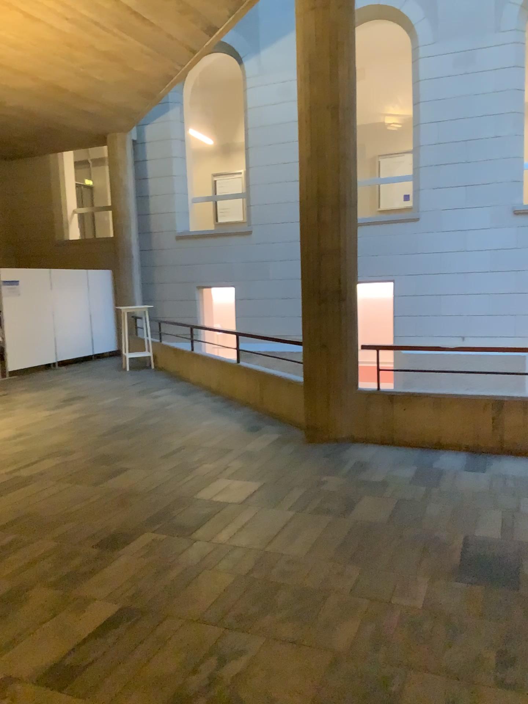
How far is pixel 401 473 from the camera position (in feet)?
15.2

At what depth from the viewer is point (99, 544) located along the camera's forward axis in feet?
11.5

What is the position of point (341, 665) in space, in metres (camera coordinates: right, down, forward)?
(0.31, 1.29, 2.36)

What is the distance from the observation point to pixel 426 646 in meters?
2.46

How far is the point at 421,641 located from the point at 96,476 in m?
3.03

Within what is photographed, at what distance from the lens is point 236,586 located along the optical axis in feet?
9.77

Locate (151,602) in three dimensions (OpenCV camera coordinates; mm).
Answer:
(-544, 1257, 2854)

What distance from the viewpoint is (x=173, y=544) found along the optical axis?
11.4 ft

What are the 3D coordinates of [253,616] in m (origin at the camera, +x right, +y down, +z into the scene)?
(-0.05, 1.26, 2.71)

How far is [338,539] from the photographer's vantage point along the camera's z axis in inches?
137

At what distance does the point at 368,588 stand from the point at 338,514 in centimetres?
94

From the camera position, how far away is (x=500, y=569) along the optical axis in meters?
3.06

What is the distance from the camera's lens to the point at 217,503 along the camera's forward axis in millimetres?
4113

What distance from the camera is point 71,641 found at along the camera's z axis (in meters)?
2.57
